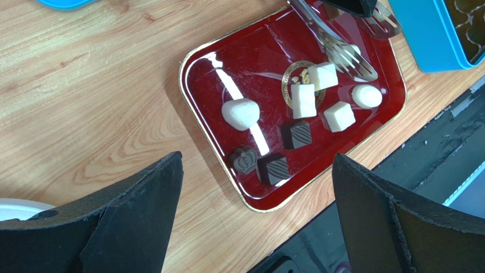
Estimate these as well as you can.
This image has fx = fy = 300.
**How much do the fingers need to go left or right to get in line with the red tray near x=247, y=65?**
1.1cm left

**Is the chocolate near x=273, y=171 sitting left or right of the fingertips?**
right

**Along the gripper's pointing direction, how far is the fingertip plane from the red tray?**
14.6cm

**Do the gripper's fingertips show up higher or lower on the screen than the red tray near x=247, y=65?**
lower

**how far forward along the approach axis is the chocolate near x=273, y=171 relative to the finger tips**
6.9cm

